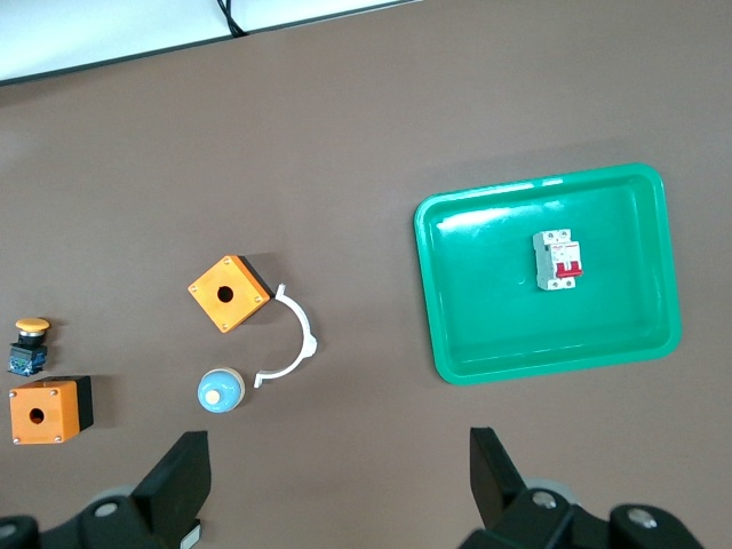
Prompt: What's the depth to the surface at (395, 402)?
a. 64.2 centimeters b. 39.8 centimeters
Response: a. 64.2 centimeters

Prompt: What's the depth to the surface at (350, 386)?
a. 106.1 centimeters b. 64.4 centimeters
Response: b. 64.4 centimeters

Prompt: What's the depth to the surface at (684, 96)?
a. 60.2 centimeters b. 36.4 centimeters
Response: a. 60.2 centimeters

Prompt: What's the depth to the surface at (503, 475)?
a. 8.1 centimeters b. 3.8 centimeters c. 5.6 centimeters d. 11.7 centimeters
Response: d. 11.7 centimeters

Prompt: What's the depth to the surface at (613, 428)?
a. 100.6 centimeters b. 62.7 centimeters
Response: b. 62.7 centimeters

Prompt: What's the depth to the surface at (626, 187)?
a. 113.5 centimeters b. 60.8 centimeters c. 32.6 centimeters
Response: b. 60.8 centimeters

